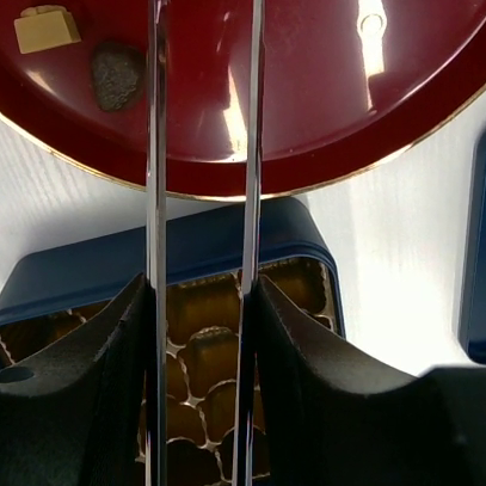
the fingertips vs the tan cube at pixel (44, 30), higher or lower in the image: lower
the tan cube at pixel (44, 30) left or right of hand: left
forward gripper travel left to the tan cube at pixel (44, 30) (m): 0.109
